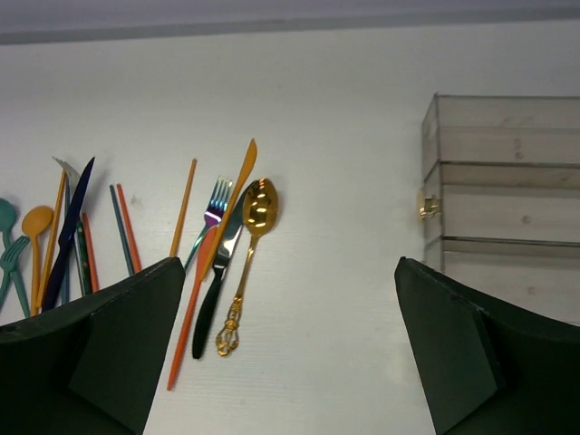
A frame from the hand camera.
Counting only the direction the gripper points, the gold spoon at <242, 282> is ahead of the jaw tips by 13 cm.
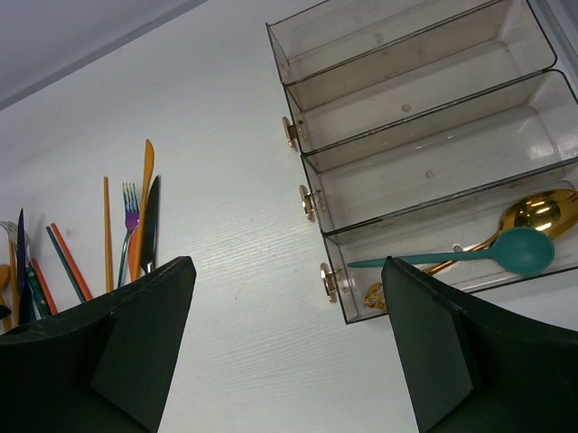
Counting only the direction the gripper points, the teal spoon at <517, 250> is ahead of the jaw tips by 10 cm.
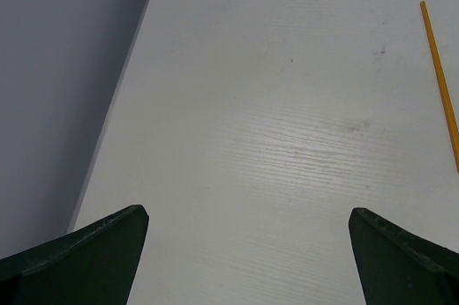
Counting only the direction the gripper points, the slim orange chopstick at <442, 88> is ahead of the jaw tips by 20 cm.
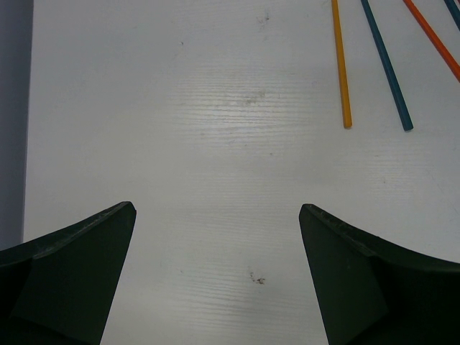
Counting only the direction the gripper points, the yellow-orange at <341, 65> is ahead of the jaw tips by 18 cm.
